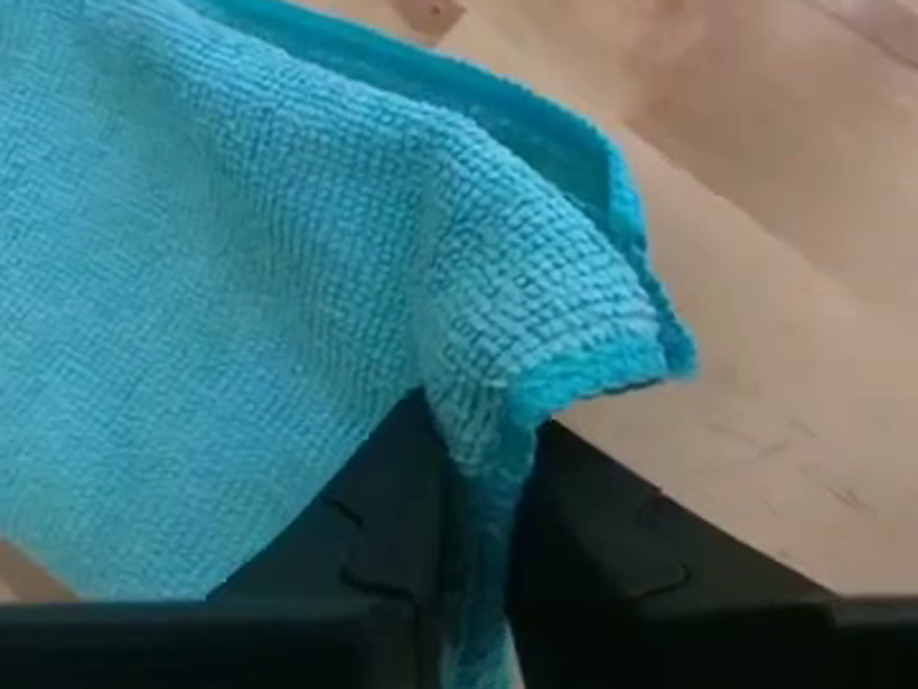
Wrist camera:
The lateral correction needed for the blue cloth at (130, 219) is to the left.
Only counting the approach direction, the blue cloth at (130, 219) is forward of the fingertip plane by 4 cm.
